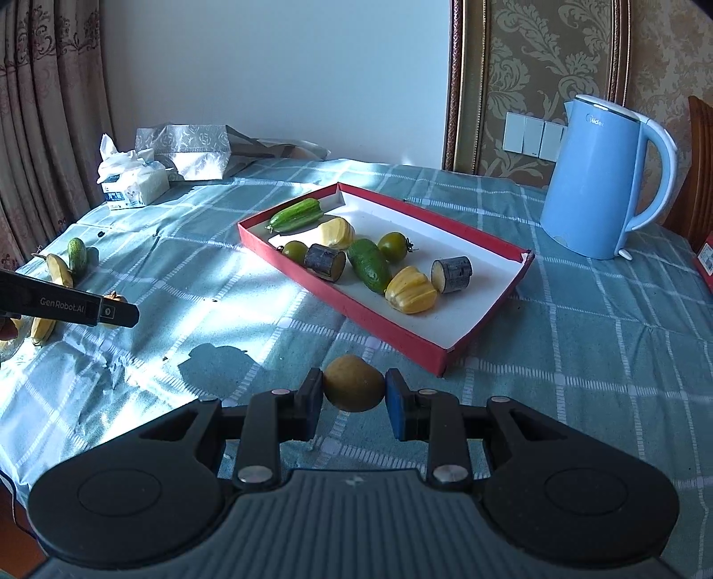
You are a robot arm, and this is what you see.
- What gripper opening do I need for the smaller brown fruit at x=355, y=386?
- 0.026 m wide.
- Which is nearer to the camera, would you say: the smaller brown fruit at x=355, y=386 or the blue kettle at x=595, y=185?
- The smaller brown fruit, it seems.
